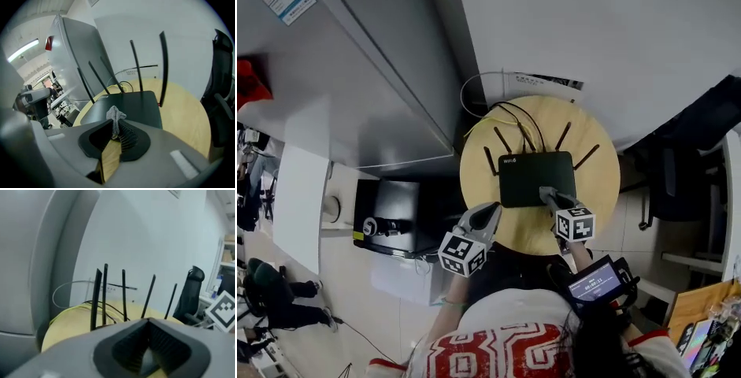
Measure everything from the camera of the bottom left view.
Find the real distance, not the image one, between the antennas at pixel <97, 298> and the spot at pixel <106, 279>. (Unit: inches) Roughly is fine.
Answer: 3 in.
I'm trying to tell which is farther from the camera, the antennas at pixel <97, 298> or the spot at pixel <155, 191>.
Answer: The spot at pixel <155, 191>.
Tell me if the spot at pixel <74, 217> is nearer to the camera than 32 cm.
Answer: No.
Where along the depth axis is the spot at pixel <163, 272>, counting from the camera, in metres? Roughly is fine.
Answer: 0.65 m.
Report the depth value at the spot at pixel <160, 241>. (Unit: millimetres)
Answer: 563 mm.
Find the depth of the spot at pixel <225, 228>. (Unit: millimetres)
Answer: 997 mm.
